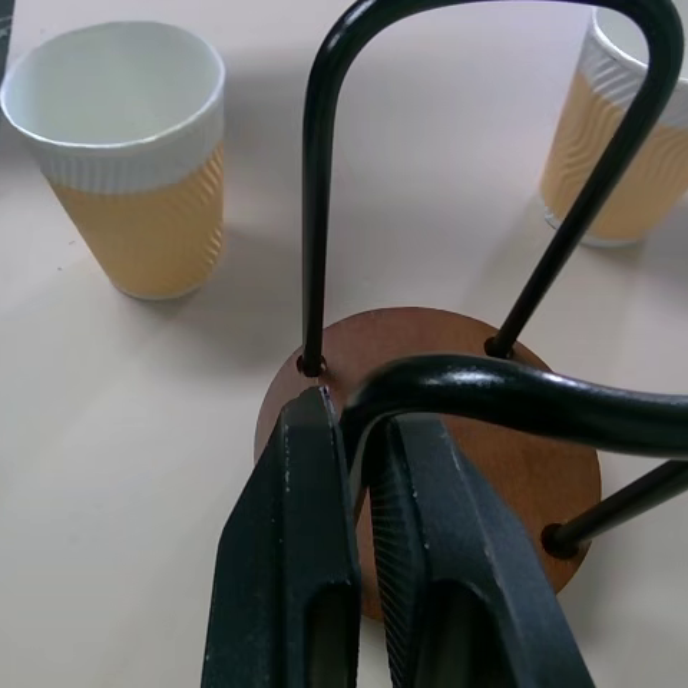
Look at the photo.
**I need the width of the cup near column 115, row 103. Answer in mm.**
67 mm

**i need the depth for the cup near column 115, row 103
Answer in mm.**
224 mm

